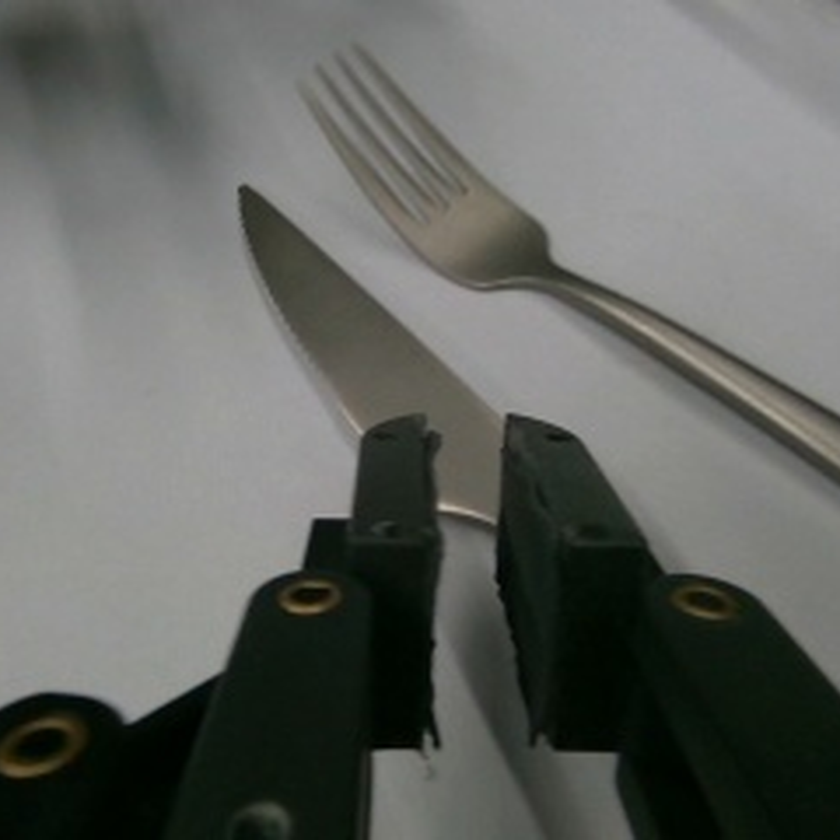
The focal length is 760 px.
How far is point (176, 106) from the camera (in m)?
0.21
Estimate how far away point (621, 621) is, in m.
0.07
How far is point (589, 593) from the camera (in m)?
0.07
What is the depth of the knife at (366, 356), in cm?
15.3
